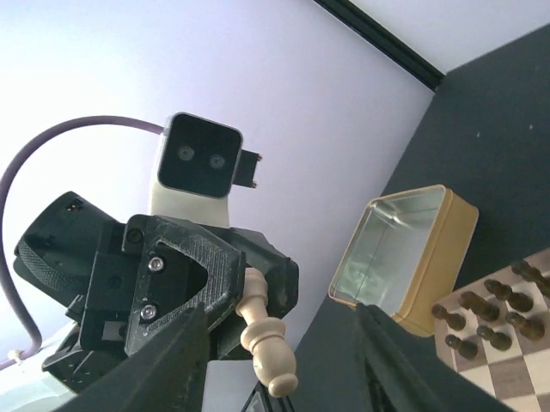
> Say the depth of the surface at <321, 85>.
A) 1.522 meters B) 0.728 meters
B) 0.728 meters
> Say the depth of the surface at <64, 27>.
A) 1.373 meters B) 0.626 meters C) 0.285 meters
B) 0.626 meters
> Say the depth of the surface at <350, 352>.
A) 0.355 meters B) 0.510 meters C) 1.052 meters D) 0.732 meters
B) 0.510 meters
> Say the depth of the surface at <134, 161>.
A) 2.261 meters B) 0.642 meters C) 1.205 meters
B) 0.642 meters
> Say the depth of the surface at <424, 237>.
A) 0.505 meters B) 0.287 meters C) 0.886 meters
A) 0.505 meters
